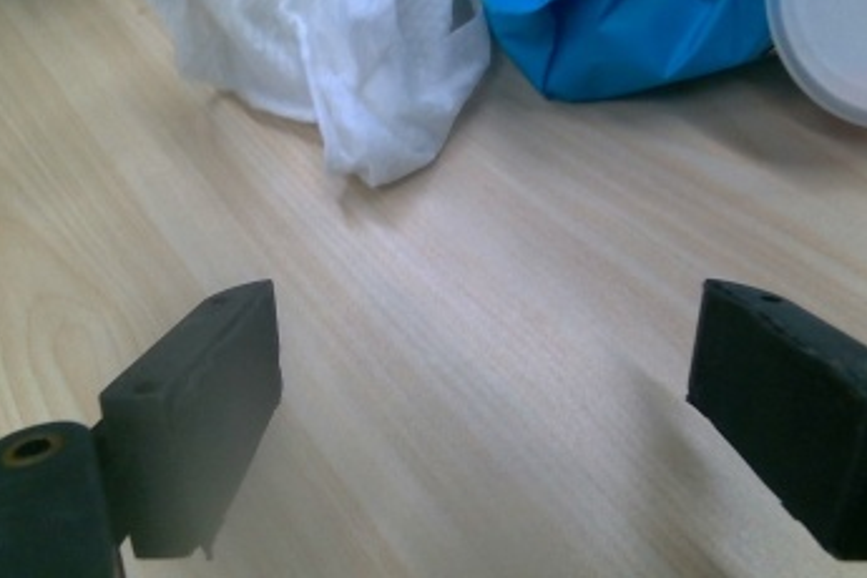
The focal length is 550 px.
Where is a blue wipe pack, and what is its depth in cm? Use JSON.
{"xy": [604, 36], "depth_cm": 13.7}
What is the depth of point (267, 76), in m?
0.161
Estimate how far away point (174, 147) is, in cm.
17.4
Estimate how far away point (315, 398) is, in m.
0.128
